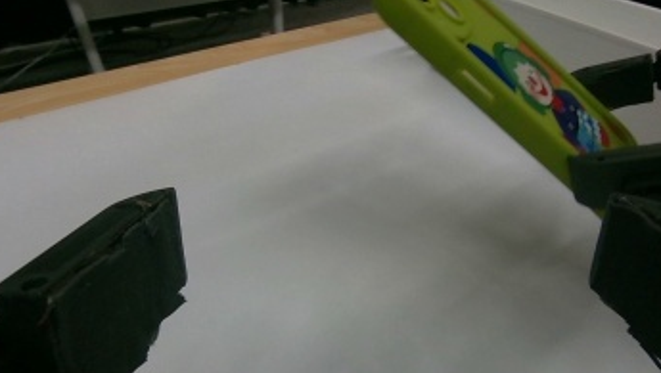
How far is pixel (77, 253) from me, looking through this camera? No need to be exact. 7 centimeters
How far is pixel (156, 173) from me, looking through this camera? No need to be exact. 31 centimeters
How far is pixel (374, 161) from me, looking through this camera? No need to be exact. 33 centimeters
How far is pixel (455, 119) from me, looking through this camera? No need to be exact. 38 centimeters
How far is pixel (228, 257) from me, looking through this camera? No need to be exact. 25 centimeters
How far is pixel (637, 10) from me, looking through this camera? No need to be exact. 35 centimeters
